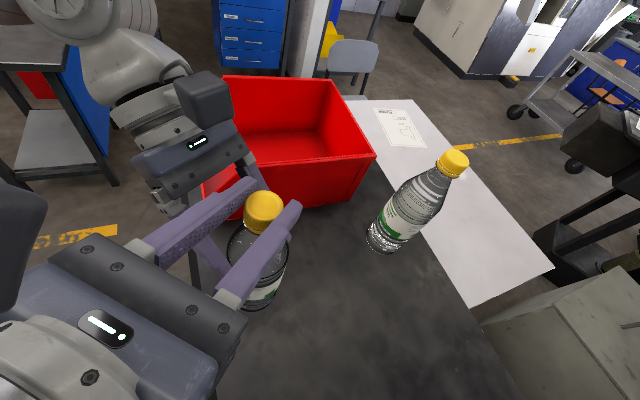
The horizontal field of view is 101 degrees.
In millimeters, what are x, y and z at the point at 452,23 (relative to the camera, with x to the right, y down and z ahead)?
(1904, -2536, 3788)

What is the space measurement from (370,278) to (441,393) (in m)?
0.17

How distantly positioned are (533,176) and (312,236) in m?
3.30

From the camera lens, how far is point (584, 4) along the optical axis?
3.67 meters

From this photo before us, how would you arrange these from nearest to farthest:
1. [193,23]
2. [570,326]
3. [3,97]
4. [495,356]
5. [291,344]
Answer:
[291,344], [495,356], [570,326], [3,97], [193,23]

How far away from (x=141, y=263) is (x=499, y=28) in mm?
4601

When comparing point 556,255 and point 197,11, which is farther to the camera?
point 197,11

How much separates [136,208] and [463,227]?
5.718 ft

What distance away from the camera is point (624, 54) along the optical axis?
4.03 metres

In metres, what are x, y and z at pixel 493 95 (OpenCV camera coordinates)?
(2.513, -1.514, 3.819)

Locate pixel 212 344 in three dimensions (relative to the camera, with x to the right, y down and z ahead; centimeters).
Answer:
(-4.1, 5.5, 10.1)

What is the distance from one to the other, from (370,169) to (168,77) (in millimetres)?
455

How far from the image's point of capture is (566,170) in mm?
3029

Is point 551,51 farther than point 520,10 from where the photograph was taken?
Yes

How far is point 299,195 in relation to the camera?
1.440ft

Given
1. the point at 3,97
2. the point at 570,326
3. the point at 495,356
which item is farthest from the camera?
the point at 3,97

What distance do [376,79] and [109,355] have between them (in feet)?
11.78

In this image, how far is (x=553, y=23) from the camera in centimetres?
373.1

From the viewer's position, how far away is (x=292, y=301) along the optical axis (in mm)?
382

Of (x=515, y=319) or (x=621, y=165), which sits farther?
(x=621, y=165)

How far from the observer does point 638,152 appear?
1.43 meters

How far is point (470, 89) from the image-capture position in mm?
3747

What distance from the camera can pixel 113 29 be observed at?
169 mm
